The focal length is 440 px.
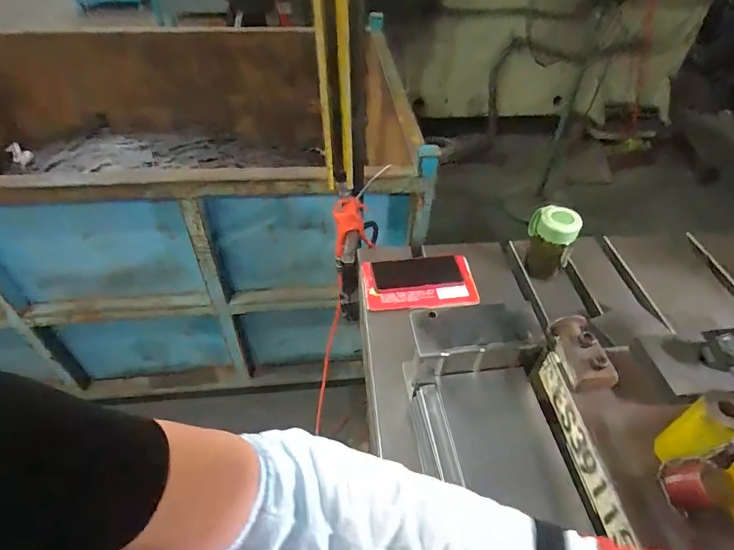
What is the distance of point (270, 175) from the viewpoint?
1017 millimetres

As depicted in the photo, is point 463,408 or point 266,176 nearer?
point 463,408

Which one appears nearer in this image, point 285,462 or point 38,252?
point 285,462

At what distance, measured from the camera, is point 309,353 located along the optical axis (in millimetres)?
1600

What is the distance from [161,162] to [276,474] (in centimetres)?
182.8

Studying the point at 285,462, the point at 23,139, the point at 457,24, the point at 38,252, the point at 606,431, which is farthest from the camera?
the point at 457,24

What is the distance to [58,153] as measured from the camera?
1.831 meters

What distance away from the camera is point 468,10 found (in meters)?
2.380

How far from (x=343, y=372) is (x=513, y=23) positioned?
2.021 m

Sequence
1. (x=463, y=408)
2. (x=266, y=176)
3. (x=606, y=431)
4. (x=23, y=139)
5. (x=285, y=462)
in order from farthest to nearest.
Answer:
(x=23, y=139) > (x=266, y=176) > (x=463, y=408) > (x=606, y=431) > (x=285, y=462)

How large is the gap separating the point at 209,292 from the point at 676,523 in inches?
45.45

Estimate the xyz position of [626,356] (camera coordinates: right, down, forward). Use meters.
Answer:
(0.322, 0.102, 0.544)

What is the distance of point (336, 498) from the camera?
29.4 cm

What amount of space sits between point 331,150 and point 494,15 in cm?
216.3

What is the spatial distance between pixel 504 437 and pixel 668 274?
64.7 centimetres

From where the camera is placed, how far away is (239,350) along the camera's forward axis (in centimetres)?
152.6

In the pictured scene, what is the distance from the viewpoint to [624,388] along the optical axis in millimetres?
522

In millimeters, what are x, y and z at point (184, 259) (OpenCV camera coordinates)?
(-510, -43, 1228)

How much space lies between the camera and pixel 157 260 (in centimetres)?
122.8

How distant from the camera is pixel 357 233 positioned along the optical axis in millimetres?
913

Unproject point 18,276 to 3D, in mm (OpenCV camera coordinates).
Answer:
(-939, 3, 1181)

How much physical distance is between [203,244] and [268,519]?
3.203ft

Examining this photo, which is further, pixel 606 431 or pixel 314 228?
pixel 314 228
